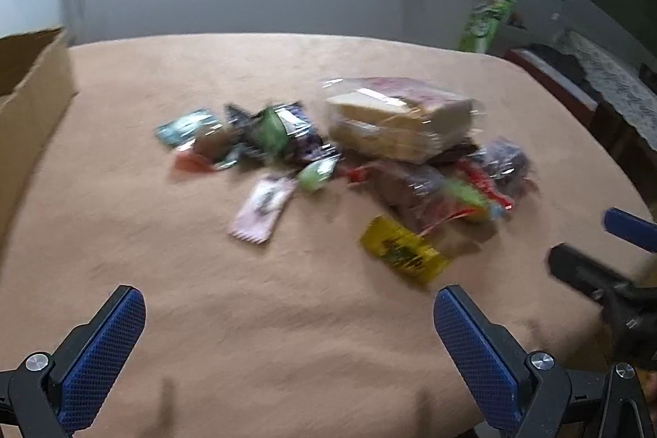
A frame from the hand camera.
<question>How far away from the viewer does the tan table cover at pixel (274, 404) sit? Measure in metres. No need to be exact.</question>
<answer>0.13 metres</answer>
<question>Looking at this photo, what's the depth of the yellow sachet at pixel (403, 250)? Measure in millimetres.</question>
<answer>174 millimetres</answer>
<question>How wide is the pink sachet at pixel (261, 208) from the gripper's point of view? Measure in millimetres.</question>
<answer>22 millimetres</answer>
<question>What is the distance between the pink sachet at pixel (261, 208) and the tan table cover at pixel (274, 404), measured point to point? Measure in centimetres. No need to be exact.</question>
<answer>11 centimetres</answer>
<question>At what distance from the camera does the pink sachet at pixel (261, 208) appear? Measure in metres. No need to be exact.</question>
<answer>0.20 metres</answer>
